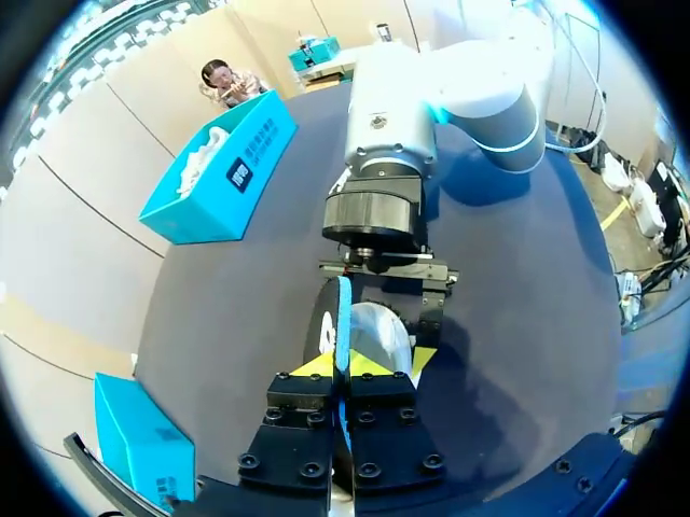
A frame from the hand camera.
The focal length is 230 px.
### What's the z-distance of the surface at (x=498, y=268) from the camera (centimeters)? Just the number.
23.0

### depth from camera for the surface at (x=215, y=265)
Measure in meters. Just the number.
0.399

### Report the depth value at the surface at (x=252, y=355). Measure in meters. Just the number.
0.289

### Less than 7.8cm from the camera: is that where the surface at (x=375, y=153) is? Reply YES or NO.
NO

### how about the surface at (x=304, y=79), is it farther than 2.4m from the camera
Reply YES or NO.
NO

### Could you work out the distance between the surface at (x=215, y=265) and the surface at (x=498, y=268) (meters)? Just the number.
0.472

